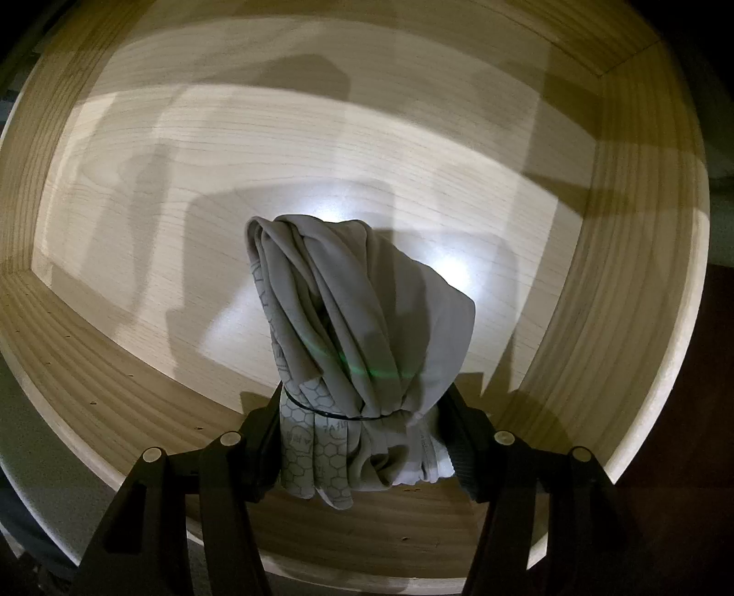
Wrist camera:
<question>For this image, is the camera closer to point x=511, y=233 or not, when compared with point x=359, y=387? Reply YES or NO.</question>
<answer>NO</answer>
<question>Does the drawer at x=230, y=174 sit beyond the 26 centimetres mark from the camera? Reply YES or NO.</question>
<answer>NO</answer>
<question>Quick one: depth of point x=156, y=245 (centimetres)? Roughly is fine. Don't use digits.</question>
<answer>eleven centimetres</answer>
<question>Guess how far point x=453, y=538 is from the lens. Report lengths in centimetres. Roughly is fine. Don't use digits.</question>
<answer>nine centimetres</answer>
